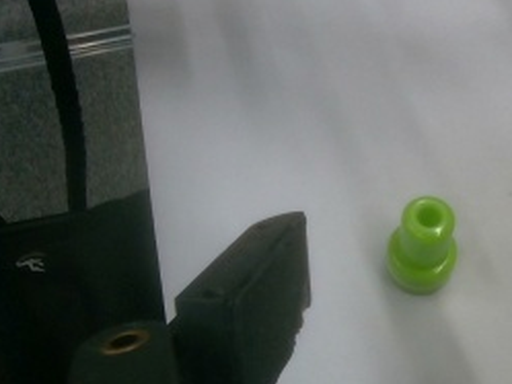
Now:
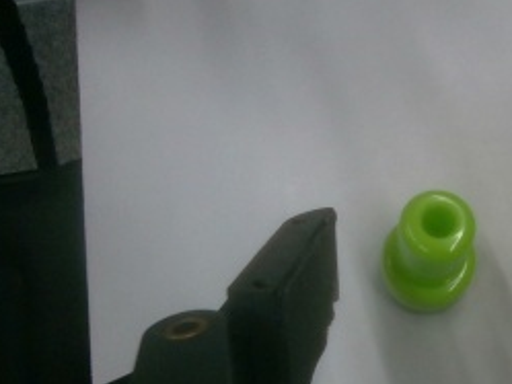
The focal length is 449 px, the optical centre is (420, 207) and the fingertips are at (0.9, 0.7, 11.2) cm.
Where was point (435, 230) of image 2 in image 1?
[427, 222]
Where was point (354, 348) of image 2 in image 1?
[366, 329]
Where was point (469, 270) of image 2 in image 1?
[452, 257]
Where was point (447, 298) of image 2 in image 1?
[439, 280]
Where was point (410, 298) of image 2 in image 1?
[410, 281]
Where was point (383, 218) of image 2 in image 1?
[385, 221]
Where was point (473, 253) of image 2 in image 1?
[455, 244]
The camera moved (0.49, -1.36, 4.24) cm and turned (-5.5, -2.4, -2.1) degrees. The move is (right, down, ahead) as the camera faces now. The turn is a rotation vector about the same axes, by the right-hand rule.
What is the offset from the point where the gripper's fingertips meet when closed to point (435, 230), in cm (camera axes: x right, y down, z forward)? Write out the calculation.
Match in image 1: (427, 222)
Lens distortion: small
With the camera's turn undone = (427, 222) rotated by (5.5, 2.4, 2.1) degrees = (446, 179)
Shift in y = 179 - 230 = -51 px
Pixels from centre = 179 - 207 = -28 px
Depth = (focal length * move down - pixels from centre * move ahead) / shift = (449 * (-1.36) - (-28) * 4.24) / (-51) = (-610.64 - (-118.72)) / (-51) = -491.92 / (-51) = 9.6 cm
Right of the camera = (x - centre x) * depth / focal length = (435 - 420) * 9.6 / 449 = 0.3 cm
Down from the camera = (y - centre y) * depth / focal length = (230 - 207) * 9.6 / 449 = 0.5 cm
Offset = (right, down, depth) - fingertips = (0.3, 0.5, 9.6) - (0.9, 0.7, 11.2) = (-0.6, -0.2, -1.6) cm
Between the fingers? yes
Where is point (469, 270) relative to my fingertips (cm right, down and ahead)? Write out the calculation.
Match in image 1: (452, 257)
Lens distortion: small
With the camera's turn undone = (452, 257) rotated by (5.5, 2.4, 2.1) degrees = (470, 215)
Shift in y = 215 - 270 = -55 px
Pixels from centre = 215 - 207 = 8 px
Depth = (focal length * move down - pixels from centre * move ahead) / shift = (449 * (-1.36) - 8 * 4.24) / (-55) = (-610.64 - 33.92) / (-55) = -644.56 / (-55) = 11.7 cm
Right of the camera = (x - centre x) * depth / focal length = (469 - 420) * 11.7 / 449 = 1.3 cm
Down from the camera = (y - centre y) * depth / focal length = (270 - 207) * 11.7 / 449 = 1.6 cm
Offset = (right, down, depth) - fingertips = (1.3, 1.6, 11.7) - (0.9, 0.7, 11.2) = (0.4, 0.9, 0.5) cm
Between the fingers? maybe
